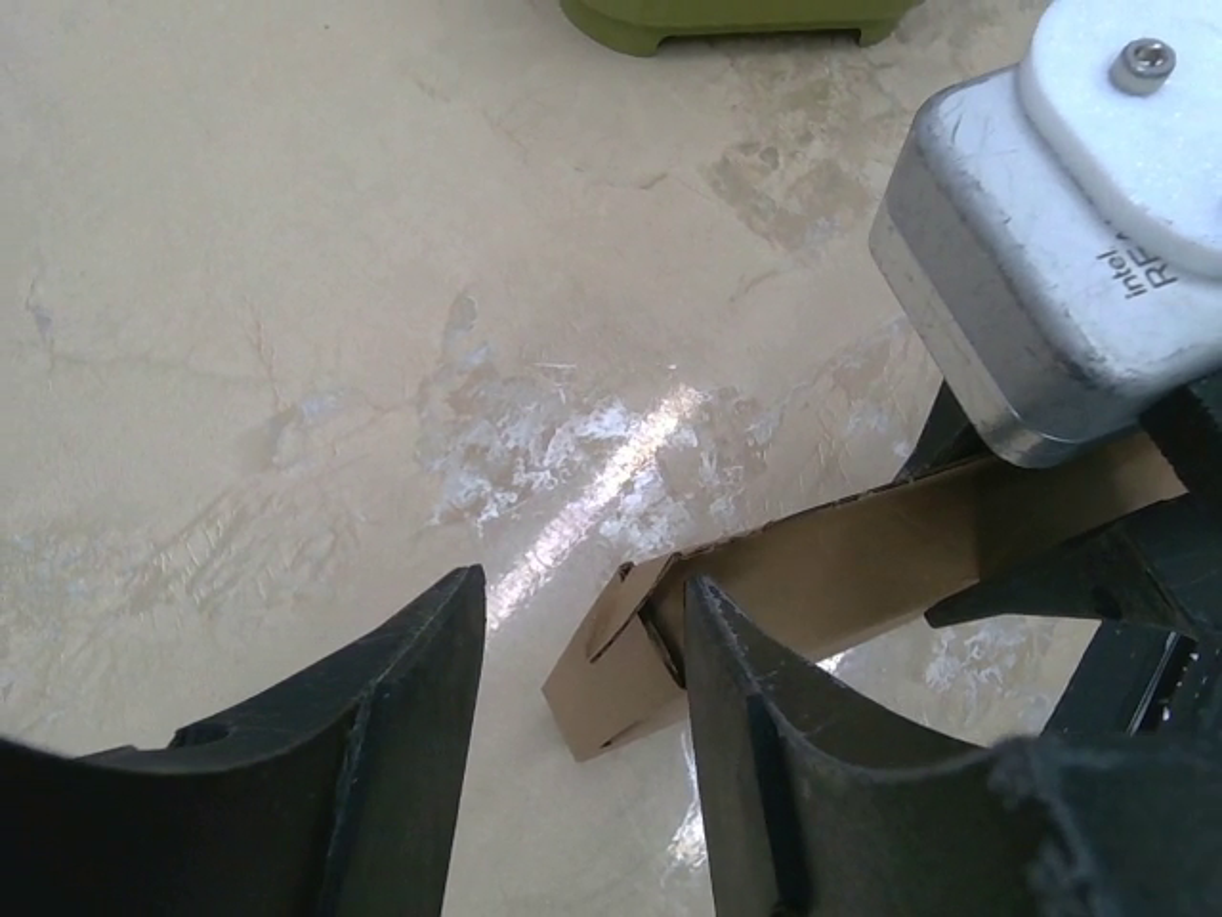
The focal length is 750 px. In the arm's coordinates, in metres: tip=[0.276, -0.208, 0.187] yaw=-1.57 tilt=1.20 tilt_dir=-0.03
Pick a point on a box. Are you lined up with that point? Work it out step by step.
Box: at (833, 574)
Where the gripper would land if lowered vertically: (564, 669)
Gap right in the image: about 0.063 m
Gap up in the image: about 0.010 m
Image right, in the arm's axes = (cos(yaw), sin(yaw)) = (cos(-1.57), sin(-1.57)) = (0.001, -1.000)
Image up, in the arm's axes = (-sin(yaw), cos(yaw)) = (1.000, 0.001)
Move = gap right * image right + gap up * image up = 0.063 * (0.001, -1.000) + 0.010 * (1.000, 0.001) = (0.010, -0.063) m
Goal = tip + move = (0.276, -0.208) + (0.010, -0.063) = (0.286, -0.271) m
Length of the move = sqrt(0.010^2 + (-0.063)^2) = 0.064 m
Lined up (within 0.02 m)? 0.064 >= 0.02, so no
